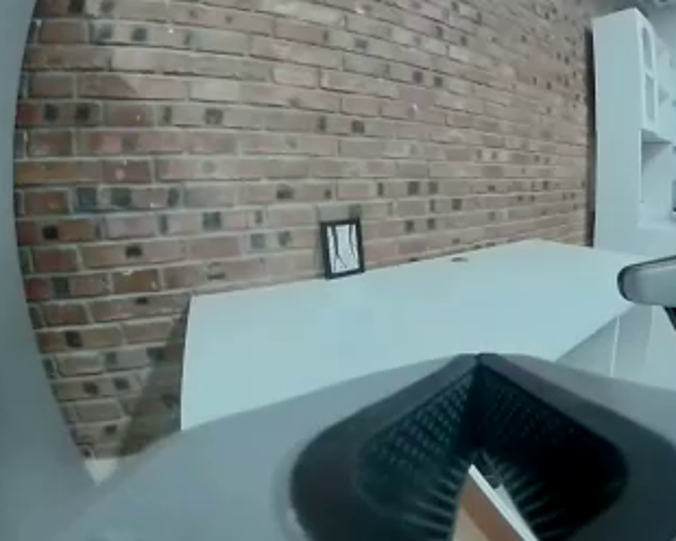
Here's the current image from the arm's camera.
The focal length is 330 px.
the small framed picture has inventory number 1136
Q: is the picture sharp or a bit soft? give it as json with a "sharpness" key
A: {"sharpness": "a bit soft"}
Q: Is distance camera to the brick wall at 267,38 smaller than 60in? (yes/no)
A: yes
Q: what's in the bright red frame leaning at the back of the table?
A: the frame is black, not red; it holds a black and white picture
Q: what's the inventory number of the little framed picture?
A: it's 1136
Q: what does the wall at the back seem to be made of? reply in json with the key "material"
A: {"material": "brick"}
